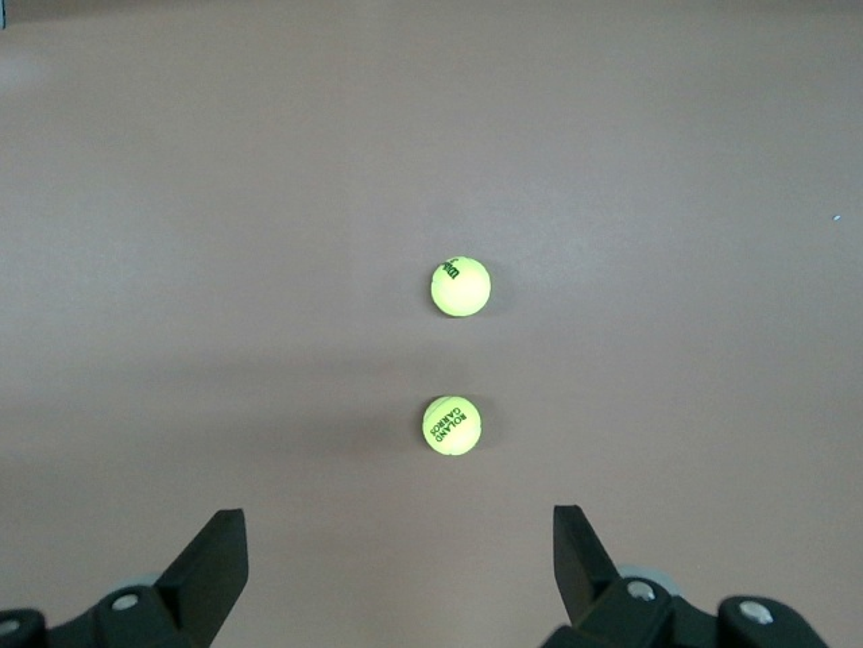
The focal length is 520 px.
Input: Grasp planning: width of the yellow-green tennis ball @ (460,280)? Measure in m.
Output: 0.06 metres
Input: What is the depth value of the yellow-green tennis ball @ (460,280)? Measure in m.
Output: 0.57 metres
